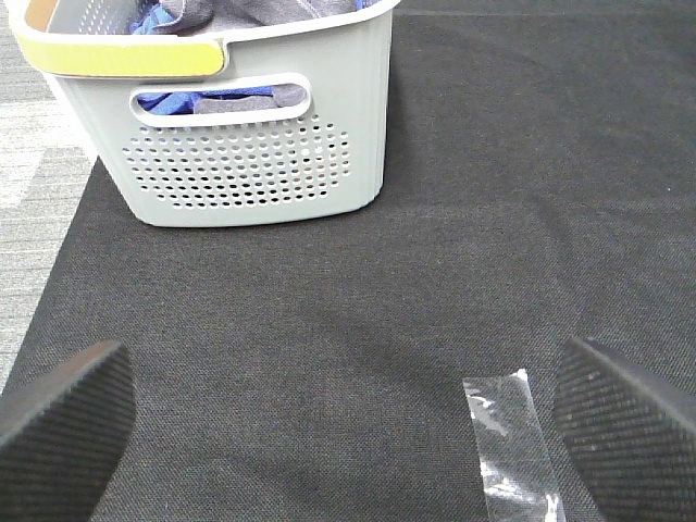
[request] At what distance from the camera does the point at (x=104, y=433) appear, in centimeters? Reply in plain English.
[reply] The range from the camera to the point at (x=104, y=433) is 10.6cm.
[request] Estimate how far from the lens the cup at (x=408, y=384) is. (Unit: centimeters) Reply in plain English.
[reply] The camera can't see the cup from here.
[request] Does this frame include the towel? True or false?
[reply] True
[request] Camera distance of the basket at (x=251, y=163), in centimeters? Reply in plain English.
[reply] Seen from the camera, the basket at (x=251, y=163) lies at a depth of 41.4cm.
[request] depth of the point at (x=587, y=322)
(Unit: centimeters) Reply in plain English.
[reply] The distance between the lens and the point at (x=587, y=322) is 40.2cm.
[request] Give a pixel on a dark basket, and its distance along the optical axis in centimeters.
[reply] This photo doesn't show any dark basket.
